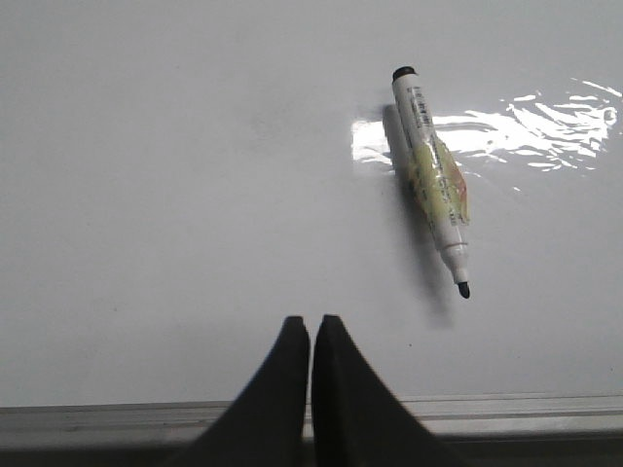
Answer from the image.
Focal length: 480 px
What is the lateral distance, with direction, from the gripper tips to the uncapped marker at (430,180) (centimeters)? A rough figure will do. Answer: right by 6 cm
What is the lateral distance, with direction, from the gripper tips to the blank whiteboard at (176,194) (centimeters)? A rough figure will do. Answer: left by 7 cm
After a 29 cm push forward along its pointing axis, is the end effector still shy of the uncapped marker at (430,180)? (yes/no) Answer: no
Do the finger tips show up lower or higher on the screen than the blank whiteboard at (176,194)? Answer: lower
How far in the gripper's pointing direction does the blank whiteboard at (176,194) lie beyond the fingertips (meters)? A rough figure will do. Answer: 0.16 m
